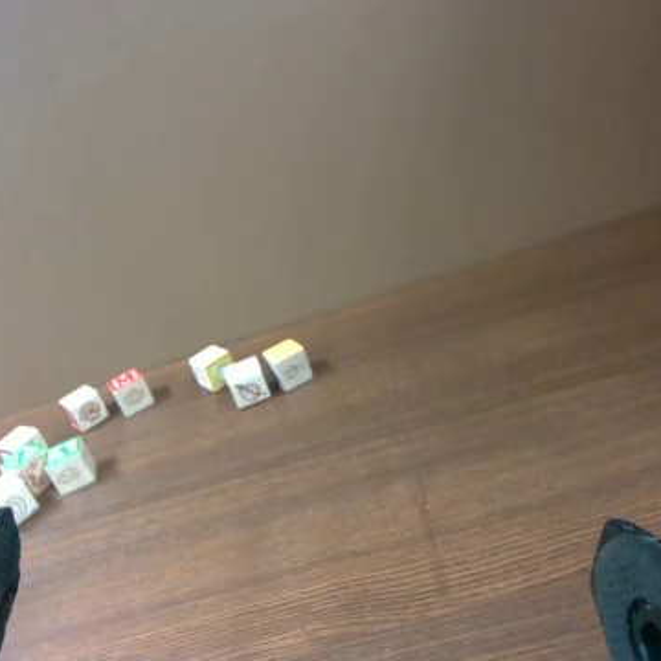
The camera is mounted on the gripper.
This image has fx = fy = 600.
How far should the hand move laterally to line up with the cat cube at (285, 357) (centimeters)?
Around 2.1 cm left.
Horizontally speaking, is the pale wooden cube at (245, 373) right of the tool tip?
No
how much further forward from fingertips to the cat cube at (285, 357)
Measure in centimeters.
Around 38.6 cm to go.
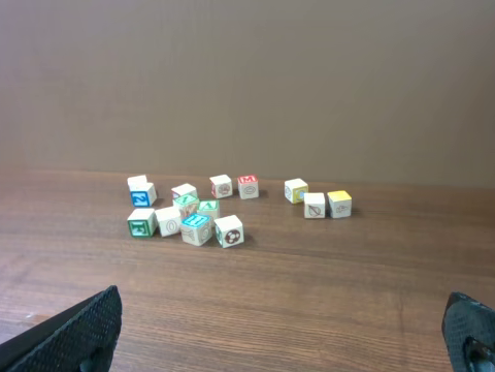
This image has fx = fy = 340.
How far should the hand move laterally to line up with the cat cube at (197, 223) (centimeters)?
Around 11.5 cm left.
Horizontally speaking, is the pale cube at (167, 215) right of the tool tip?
No
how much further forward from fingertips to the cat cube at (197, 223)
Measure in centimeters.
Around 31.3 cm to go.
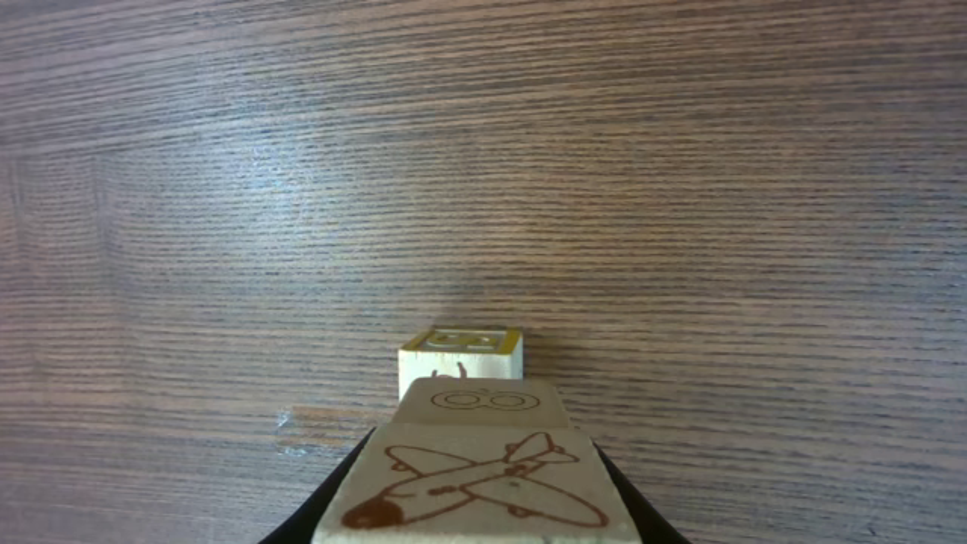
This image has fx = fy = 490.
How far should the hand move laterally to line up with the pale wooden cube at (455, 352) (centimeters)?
Around 0.6 cm left.
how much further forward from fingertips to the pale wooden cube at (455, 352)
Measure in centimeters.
Around 3.4 cm to go.
